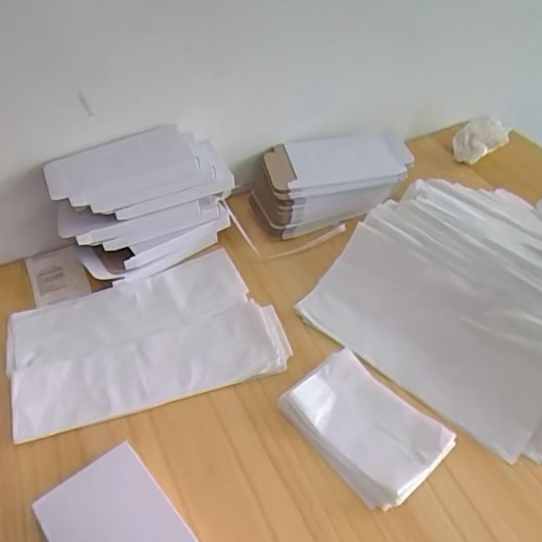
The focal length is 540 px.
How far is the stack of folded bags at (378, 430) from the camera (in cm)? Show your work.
Endpoints: (311, 371), (422, 482)
True size ~ 13.6 cm
Size in pixels = sqrt((422 - 311)**2 + (482 - 371)**2) = 157 px
Depth = focal length * true size / size in pixels = 540 * 13.6 / 157 = 46.8 cm
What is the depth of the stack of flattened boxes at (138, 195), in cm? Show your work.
Endpoints: (58, 233), (233, 175)
True size ~ 21.6 cm
Size in pixels = sqrt((233 - 58)**2 + (233 - 175)**2) = 184 px
Depth = focal length * true size / size in pixels = 540 * 21.6 / 184 = 63.4 cm
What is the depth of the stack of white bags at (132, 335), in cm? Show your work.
Endpoints: (10, 383), (274, 309)
True size ~ 28.6 cm
Size in pixels = sqrt((274 - 10)**2 + (383 - 309)**2) = 274 px
Depth = focal length * true size / size in pixels = 540 * 28.6 / 274 = 56.4 cm
